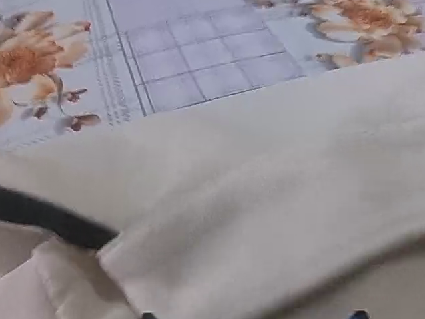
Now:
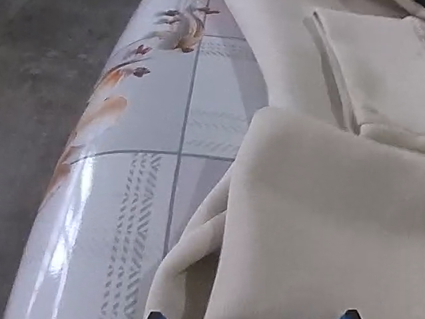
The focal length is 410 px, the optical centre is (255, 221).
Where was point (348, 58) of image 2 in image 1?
out of view
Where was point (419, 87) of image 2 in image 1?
out of view
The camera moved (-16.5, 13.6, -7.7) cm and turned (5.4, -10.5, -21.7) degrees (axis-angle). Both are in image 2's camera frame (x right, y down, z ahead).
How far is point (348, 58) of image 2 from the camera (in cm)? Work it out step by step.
Same point in image 1: out of view, so can't triangulate
Depth by eye ≈ 19.8 cm
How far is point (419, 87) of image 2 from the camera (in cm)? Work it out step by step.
Same point in image 1: out of view, so can't triangulate
Depth by eye ≈ 19.4 cm
